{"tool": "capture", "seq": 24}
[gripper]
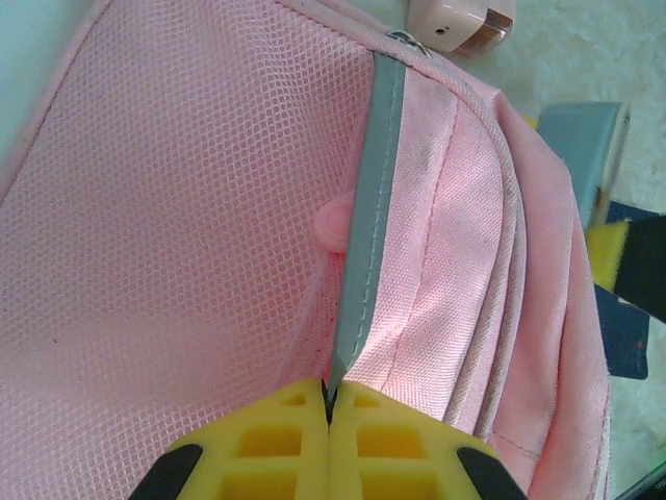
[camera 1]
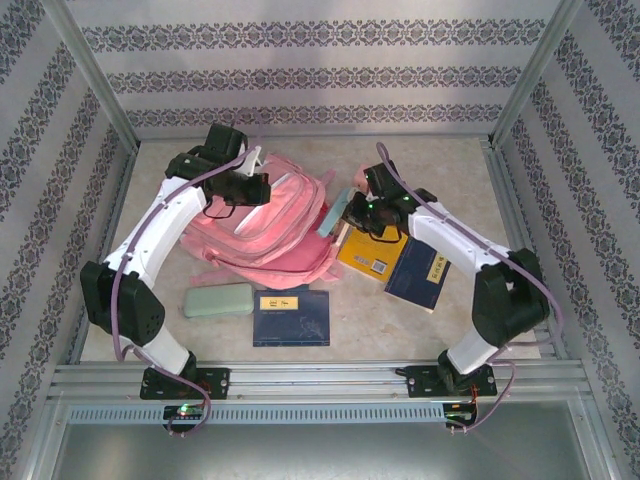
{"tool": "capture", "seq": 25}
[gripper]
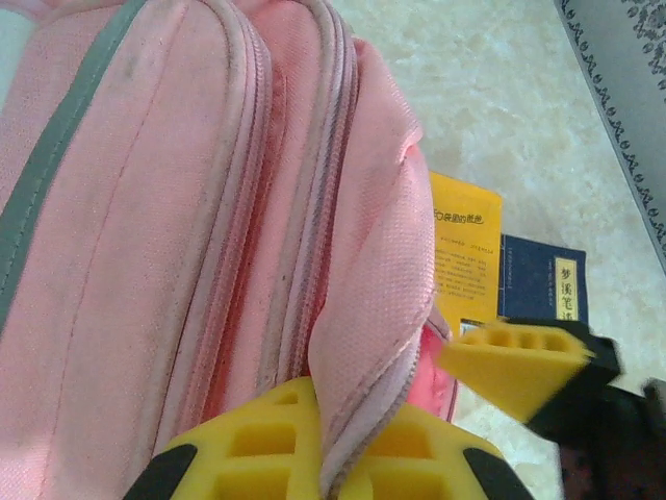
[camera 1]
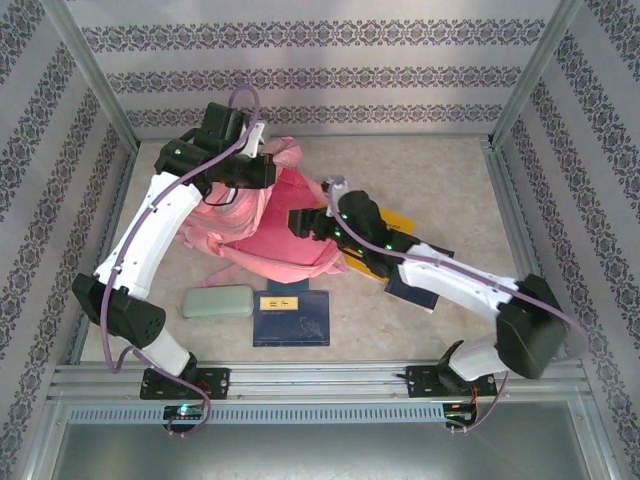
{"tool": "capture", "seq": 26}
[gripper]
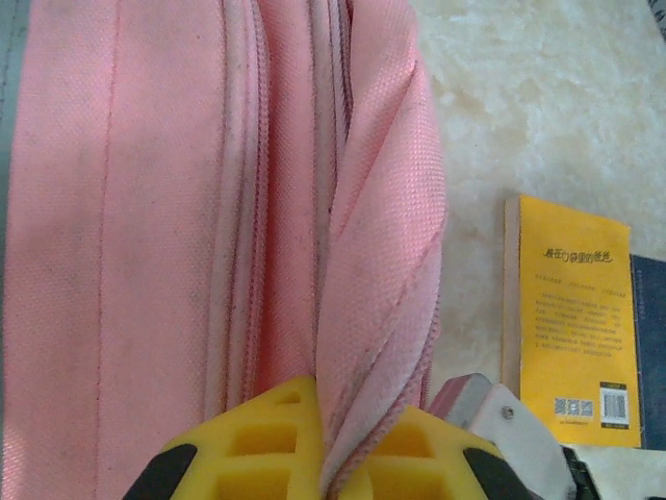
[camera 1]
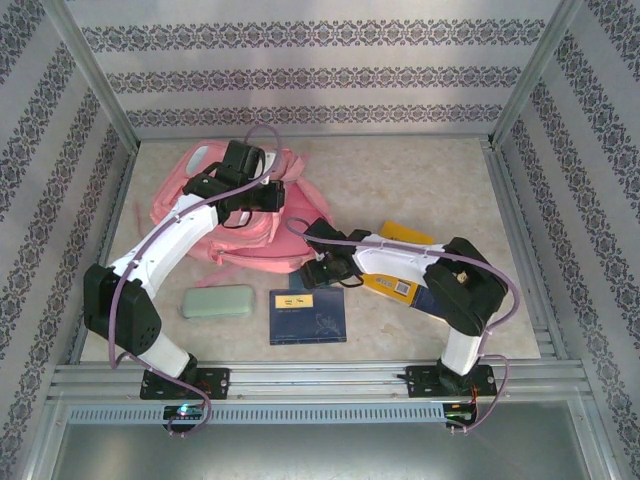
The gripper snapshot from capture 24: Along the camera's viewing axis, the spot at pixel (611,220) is 44.2 centimeters out.
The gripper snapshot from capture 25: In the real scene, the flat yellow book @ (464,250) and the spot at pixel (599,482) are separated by 30.3 centimeters, point to point.
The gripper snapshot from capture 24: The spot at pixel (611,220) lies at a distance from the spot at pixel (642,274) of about 30.3 centimeters.
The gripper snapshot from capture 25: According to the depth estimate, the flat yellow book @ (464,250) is 45.6 centimeters from the camera.
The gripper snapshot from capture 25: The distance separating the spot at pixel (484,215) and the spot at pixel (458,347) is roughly 32.3 centimeters.
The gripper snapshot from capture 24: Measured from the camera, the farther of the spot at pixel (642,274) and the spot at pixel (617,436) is the spot at pixel (617,436).
